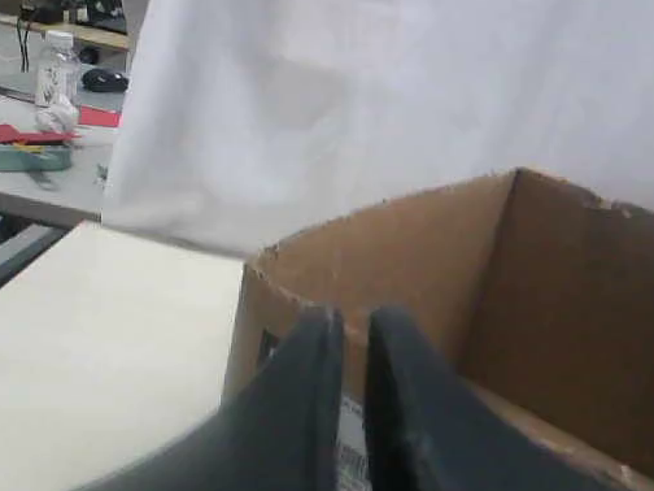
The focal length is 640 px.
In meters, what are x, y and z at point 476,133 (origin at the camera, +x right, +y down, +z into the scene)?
(0.158, -0.118, 0.662)

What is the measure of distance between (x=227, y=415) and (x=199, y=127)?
63.1 cm

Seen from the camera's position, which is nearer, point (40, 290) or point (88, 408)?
point (88, 408)

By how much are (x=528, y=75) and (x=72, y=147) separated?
72.1cm

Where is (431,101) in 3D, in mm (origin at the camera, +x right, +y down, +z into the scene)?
(109, -149, 652)

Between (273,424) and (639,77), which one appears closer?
(273,424)

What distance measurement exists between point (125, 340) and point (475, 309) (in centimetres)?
29.3

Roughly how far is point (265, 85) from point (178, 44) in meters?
0.094

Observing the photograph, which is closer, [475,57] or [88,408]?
[88,408]

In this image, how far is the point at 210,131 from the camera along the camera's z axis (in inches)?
26.70

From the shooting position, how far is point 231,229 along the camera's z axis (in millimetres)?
718

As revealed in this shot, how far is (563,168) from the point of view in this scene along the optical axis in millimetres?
672

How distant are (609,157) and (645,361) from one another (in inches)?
10.43

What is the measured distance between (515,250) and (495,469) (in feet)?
1.548

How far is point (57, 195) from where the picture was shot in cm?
82.7

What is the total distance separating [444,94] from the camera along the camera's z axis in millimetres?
649

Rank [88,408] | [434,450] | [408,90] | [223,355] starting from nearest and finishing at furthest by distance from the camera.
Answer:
[434,450] → [88,408] → [223,355] → [408,90]

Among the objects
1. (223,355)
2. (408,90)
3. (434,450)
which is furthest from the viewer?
(408,90)

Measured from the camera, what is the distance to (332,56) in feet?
2.104

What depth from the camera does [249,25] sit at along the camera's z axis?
637 mm

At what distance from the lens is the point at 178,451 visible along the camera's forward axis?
0.224 ft

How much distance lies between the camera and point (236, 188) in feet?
2.281

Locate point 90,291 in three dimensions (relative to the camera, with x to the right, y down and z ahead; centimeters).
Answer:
(-21.8, 4.2, 61.0)
